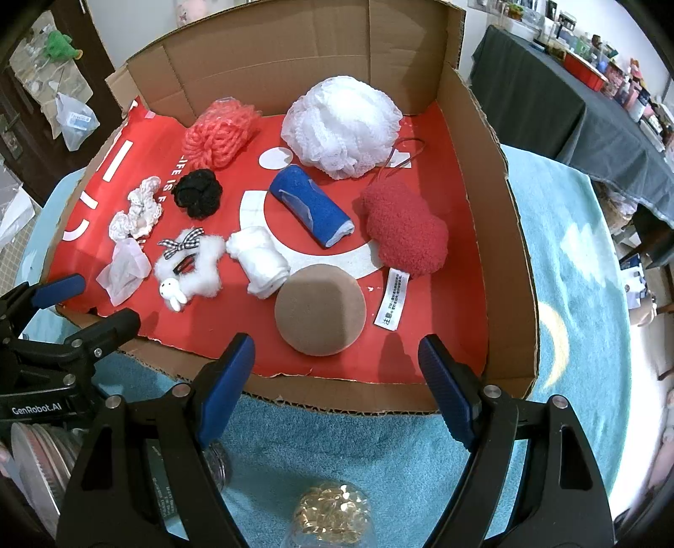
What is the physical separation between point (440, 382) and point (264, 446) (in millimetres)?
113

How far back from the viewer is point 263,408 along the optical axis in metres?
0.137

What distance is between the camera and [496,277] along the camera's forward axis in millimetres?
112

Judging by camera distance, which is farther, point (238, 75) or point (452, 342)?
point (238, 75)

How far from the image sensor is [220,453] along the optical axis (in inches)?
4.84

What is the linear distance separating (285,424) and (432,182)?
0.659 feet

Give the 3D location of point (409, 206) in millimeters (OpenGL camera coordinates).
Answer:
(45, 37, -148)

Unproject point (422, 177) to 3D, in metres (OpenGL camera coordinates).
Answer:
(0.072, 0.075, -0.196)

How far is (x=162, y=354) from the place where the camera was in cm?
12.5

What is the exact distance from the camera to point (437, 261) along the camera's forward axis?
0.453 feet

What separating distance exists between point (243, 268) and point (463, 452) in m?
0.182

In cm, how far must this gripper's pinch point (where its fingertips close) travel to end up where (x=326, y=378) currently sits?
2.6

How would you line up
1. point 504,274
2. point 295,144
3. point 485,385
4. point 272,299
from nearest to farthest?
point 485,385 → point 504,274 → point 272,299 → point 295,144

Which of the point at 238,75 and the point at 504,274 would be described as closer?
the point at 504,274

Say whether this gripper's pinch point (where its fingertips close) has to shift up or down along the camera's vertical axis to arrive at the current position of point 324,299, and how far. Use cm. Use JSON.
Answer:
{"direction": "up", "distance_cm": 1.9}

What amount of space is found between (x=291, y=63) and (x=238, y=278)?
0.208 meters

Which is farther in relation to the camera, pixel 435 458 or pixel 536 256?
pixel 536 256

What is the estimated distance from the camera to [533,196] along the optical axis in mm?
190

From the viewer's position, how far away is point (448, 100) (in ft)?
0.567

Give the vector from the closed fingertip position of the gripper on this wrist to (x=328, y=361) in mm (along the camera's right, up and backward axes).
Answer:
(-4, -16, -13)

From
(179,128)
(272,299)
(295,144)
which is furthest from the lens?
(179,128)

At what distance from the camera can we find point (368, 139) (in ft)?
0.540

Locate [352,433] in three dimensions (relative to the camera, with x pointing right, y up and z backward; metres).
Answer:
(0.010, -0.094, -0.128)

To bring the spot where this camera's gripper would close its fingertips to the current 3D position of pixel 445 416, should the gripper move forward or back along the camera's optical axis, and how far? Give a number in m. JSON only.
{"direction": "back", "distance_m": 0.053}

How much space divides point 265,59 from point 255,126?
0.074 meters

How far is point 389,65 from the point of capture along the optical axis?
0.183 meters

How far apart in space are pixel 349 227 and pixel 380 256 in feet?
0.092
